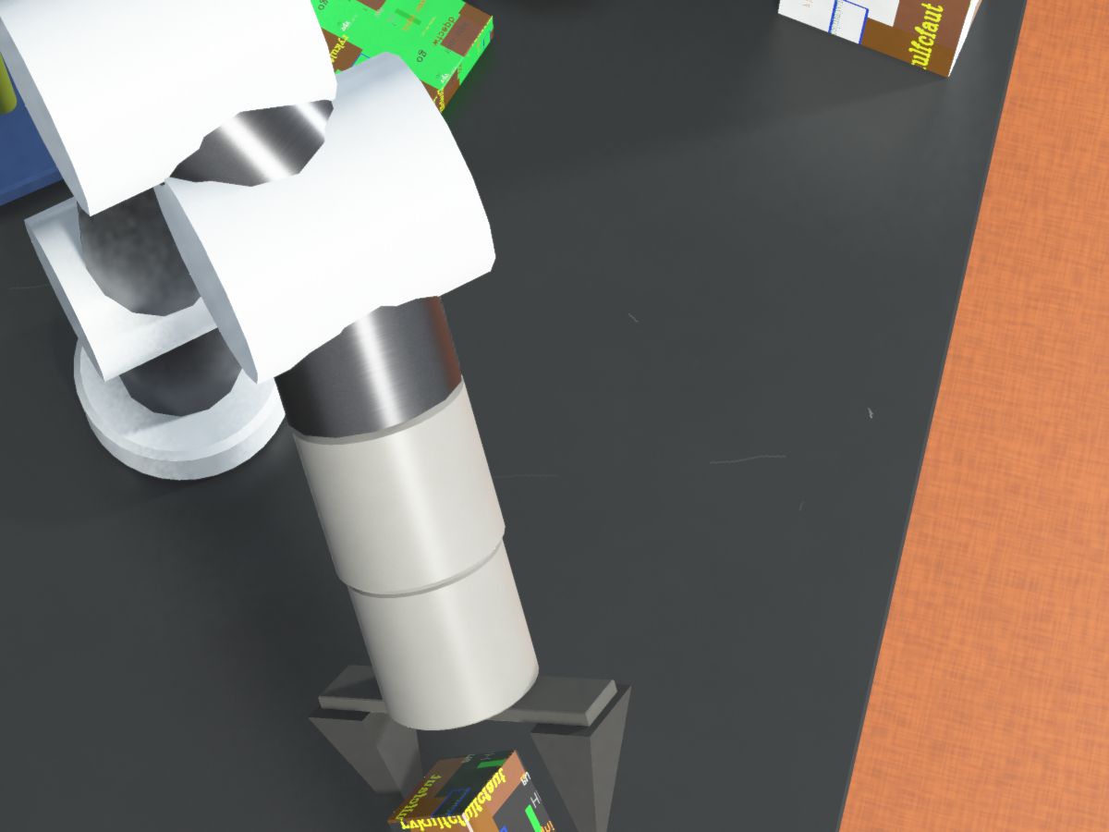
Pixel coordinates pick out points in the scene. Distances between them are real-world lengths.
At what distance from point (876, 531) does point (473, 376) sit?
0.748 feet

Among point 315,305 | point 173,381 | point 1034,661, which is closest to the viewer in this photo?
point 315,305

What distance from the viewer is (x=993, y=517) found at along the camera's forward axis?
88.20 inches

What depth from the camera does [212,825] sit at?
1.354m

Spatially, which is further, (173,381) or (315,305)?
(173,381)

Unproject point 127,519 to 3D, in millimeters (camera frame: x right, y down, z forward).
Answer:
(-223, 54, 1414)

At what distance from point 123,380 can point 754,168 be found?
14.43 inches

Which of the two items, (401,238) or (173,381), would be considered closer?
(401,238)

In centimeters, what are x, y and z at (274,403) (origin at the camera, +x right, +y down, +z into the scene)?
(-14.5, -0.6, 140.6)

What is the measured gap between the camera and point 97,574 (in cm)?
140.3

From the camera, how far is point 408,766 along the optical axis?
3.487 feet

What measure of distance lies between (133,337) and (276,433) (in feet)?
0.582

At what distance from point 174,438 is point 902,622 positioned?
95.4 cm

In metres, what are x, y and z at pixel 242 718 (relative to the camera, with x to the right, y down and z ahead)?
(-0.158, 0.153, 1.375)

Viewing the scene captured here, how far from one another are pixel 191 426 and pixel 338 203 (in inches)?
19.94

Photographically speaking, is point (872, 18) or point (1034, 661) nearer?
point (872, 18)

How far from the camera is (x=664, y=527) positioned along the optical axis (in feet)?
4.648

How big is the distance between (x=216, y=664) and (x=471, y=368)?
0.209 meters

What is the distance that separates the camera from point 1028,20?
2419mm

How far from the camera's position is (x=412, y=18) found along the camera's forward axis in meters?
1.502

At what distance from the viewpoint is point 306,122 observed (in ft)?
2.987

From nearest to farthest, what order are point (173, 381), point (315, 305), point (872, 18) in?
point (315, 305) → point (173, 381) → point (872, 18)

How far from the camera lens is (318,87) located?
90.8 cm
